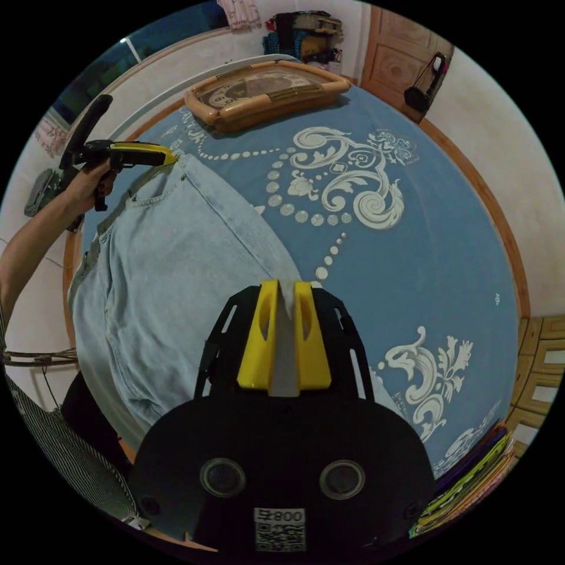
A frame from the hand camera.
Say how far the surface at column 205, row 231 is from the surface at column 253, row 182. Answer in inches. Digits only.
4.8
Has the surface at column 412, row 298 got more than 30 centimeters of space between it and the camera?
no
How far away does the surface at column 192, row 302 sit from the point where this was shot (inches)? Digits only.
8.7
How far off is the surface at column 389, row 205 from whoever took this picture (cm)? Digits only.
22.4
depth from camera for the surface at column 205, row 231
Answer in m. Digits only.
0.217
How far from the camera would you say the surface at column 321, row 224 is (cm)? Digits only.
23.0
